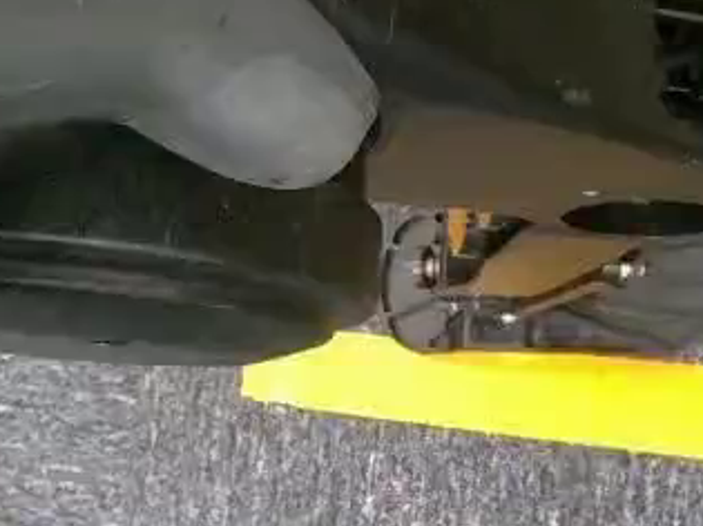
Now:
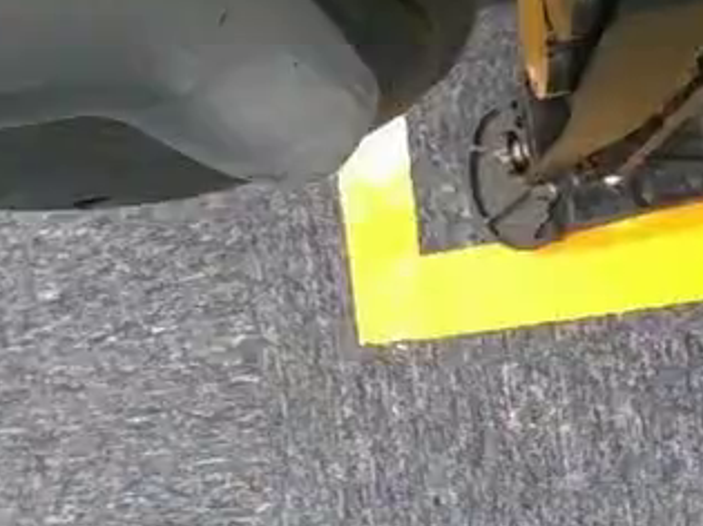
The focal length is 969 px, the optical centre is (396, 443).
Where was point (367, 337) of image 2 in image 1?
[249, 391]
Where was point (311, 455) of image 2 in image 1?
[168, 488]
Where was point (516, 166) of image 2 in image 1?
[425, 279]
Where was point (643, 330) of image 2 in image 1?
[506, 455]
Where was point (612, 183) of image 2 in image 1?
[508, 320]
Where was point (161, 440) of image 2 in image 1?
[22, 434]
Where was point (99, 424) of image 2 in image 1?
out of view
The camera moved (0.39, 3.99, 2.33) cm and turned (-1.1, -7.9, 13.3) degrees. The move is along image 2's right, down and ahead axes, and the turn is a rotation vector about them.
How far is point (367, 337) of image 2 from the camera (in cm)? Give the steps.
In image 1: (249, 391)
Lens distortion: small
Without the rotation = (249, 391) rotated by (1.1, 7.9, -13.3) degrees = (372, 393)
Parallax in y = 393 - 337 = 56 px
Pixels from centre = 393 - 443 = -50 px
Depth = (focal length × move down - pixels from centre × move ahead) / parallax = (969 × 3.99 - (-50) × 2.33) / 56 = (3866.31 - (-116.5)) / 56 = 3982.81 / 56 = 71.1 cm
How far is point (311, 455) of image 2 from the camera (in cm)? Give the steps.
In image 1: (168, 488)
Lens distortion: small
Without the rotation = (168, 488) rotated by (1.1, 7.9, -13.3) degrees = (318, 504)
Parallax in y = 504 - 455 = 49 px
Pixels from centre = 504 - 443 = 61 px
Depth = (focal length × move down - pixels from centre × move ahead) / parallax = (969 × 3.99 - 61 × 2.33) / 49 = (3866.31 - 142.13) / 49 = 3724.18 / 49 = 76.0 cm
